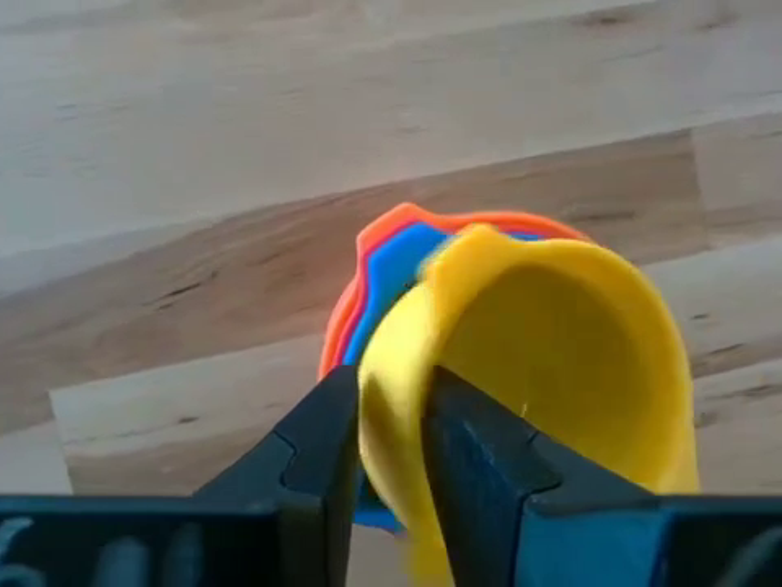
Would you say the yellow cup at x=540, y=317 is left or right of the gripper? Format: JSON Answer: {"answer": "right"}
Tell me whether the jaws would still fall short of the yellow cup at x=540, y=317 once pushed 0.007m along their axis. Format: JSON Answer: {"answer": true}
